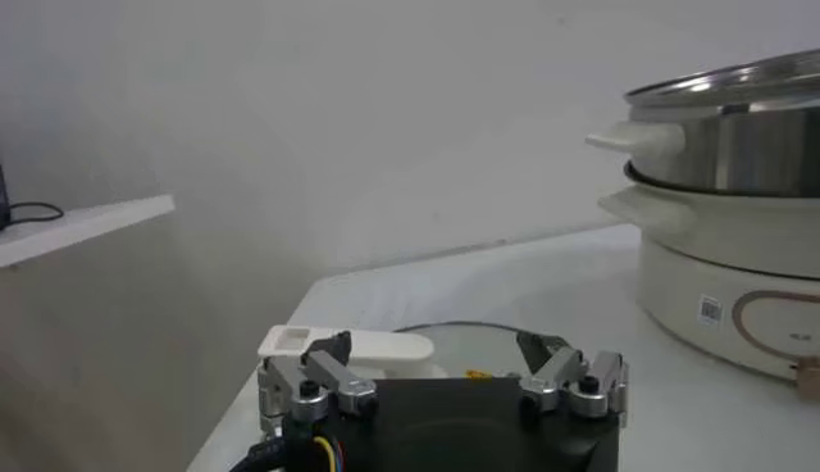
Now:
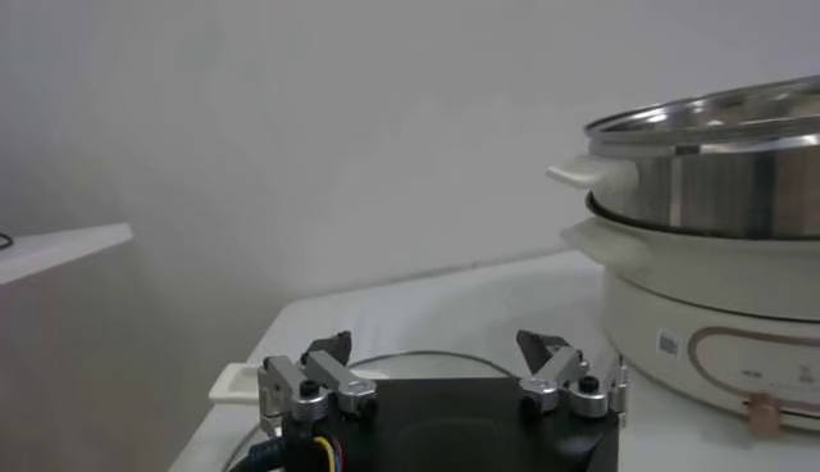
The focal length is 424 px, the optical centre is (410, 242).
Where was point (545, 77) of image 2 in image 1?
[579, 51]
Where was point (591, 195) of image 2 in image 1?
[630, 165]
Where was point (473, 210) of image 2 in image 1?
[504, 188]
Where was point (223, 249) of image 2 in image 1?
[257, 227]
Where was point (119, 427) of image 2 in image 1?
[160, 398]
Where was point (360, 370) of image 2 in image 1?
[395, 339]
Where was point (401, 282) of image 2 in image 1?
[431, 260]
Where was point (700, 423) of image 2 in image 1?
[742, 389]
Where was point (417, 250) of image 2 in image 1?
[447, 228]
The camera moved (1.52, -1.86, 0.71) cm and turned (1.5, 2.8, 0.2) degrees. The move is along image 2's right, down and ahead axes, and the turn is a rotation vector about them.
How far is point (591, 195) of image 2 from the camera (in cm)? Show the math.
Match in image 1: (630, 165)
Lens distortion: small
Without the rotation = (630, 165) rotated by (-1.5, -2.8, -0.2) degrees = (603, 177)
Shift in y = 177 − 195 = -18 px
Pixels from centre = 177 − 242 = -65 px
Depth = (focal length × move down − pixels from centre × move ahead) / shift = (424 × (-1.86) − (-65) × 0.71) / (-18) = (-788.64 − (-46.15)) / (-18) = -742.49 / (-18) = 41.2 cm
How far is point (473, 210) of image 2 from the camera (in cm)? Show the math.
Match in image 1: (504, 188)
Lens distortion: small
Without the rotation = (504, 188) rotated by (-1.5, -2.8, -0.2) degrees = (482, 199)
Shift in y = 199 − 210 = -11 px
Pixels from centre = 199 − 242 = -43 px
Depth = (focal length × move down − pixels from centre × move ahead) / shift = (424 × (-1.86) − (-43) × 0.71) / (-11) = (-788.64 − (-30.53)) / (-11) = -758.11 / (-11) = 68.9 cm
